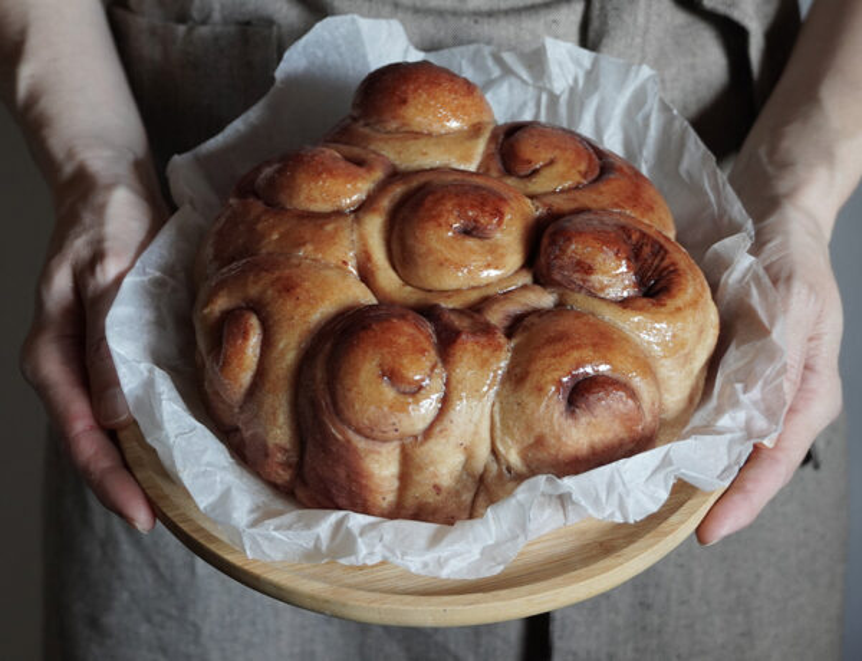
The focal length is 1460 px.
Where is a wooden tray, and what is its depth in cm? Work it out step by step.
Location: (434, 598)
Opposite edges: (158, 516), (680, 542)
Apparent size = √((680 − 158)² + (542 − 516)²) = 523 px
Real size ≈ 22.8 cm
Depth = focal length × real size ÷ apparent size = 1460 × 22.8 ÷ 523 = 63.6 cm
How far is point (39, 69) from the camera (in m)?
0.85
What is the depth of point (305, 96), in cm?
83.8
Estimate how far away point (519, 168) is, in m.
0.72
